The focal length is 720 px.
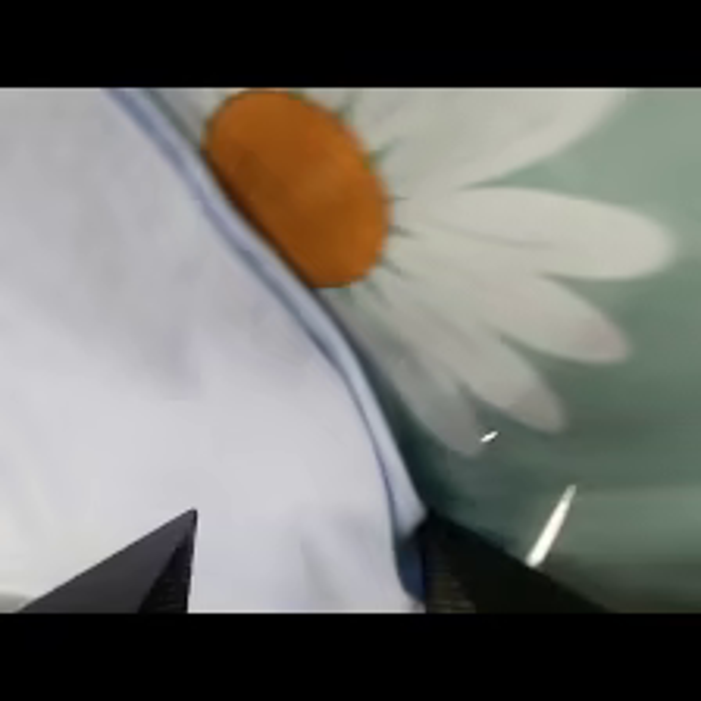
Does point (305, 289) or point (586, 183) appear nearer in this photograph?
point (586, 183)

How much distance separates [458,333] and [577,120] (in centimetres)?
4.8

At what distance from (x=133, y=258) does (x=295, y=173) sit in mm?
56

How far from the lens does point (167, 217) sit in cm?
15.8

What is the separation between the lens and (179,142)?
0.143m

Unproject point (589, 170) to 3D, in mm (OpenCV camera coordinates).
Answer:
(44, -34, 111)

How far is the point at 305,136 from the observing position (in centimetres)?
12.9

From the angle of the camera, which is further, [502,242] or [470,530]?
[470,530]

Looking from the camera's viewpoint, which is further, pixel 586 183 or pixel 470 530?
pixel 470 530

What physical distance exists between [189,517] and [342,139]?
10.5 centimetres

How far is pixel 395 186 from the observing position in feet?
0.419

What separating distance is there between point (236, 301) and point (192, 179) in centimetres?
3.1

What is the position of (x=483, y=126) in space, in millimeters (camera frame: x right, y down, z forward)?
(28, -42, 113)

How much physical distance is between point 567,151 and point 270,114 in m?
0.052

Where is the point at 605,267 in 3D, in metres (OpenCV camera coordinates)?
(0.050, -0.020, 0.120)

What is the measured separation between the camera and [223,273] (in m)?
0.162

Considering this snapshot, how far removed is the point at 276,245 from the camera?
5.92 inches

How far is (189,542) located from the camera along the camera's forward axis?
18.0 centimetres

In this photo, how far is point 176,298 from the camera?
0.579 feet

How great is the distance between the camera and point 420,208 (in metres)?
0.128
